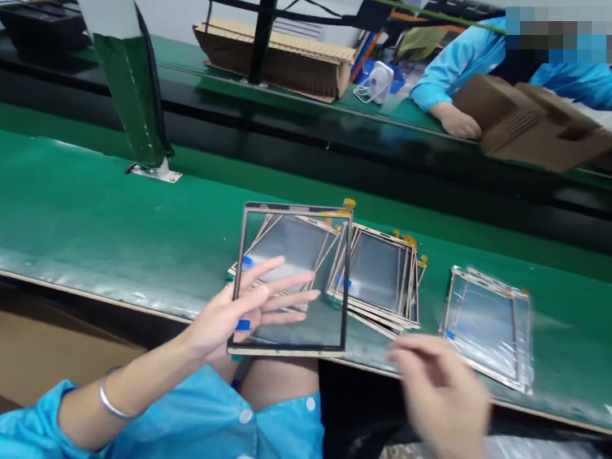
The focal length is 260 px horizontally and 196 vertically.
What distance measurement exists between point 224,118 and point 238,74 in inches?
14.40

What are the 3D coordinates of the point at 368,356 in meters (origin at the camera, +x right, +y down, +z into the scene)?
(0.082, 0.234, 0.409)

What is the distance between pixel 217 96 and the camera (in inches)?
39.04

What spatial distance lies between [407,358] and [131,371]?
0.839 ft

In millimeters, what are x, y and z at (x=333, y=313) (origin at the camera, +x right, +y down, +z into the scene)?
(37, 167, 423)

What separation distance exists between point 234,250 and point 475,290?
0.46 m

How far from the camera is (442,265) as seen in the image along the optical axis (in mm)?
577

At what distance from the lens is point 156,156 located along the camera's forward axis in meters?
0.41

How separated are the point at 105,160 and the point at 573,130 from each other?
4.357 feet

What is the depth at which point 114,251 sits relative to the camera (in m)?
0.37

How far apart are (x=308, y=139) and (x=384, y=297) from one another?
0.58m

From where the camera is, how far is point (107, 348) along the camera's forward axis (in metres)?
0.66

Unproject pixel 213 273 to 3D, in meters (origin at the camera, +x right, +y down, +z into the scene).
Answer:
(-0.150, 0.092, 0.405)

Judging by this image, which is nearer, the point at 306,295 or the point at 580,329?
the point at 306,295

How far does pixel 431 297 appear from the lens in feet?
1.70

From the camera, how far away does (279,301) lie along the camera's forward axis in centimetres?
28.6

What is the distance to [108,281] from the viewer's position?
34.1 cm

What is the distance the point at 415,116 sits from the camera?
42.19 inches

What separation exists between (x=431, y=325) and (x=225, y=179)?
521 millimetres
